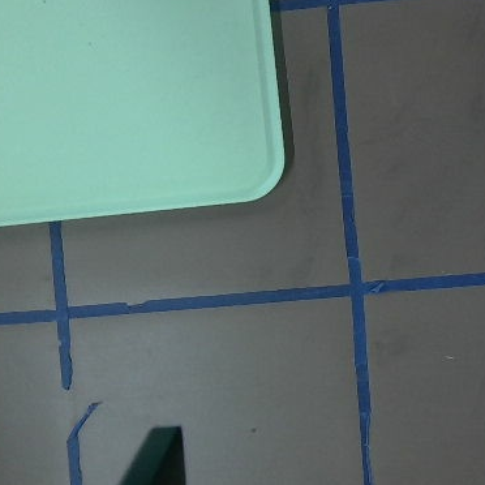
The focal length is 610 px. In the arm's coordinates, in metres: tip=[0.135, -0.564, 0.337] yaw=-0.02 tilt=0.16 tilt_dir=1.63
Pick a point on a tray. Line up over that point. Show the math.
Tray: at (89, 71)
Spot straight below the gripper: (344, 313)
Offset right in the image ≈ -0.204 m
Offset up in the image ≈ 0.201 m
Image right, in the arm's axes = (cos(yaw), sin(yaw)) = (cos(-0.02), sin(-0.02)) = (1.000, -0.020)
Image up, in the arm's axes = (-sin(yaw), cos(yaw)) = (0.020, 1.000)
Move = offset right × image right + offset up × image up = -0.204 × (1.000, -0.020) + 0.201 × (0.020, 1.000) = (-0.200, 0.205) m
Goal = tip + move = (0.135, -0.564) + (-0.200, 0.205) = (-0.065, -0.359) m
Distance to move = √((-0.200)² + 0.205²) = 0.286 m
Lined up before the move (within 0.02 m)? 0.286 ≥ 0.02, so no
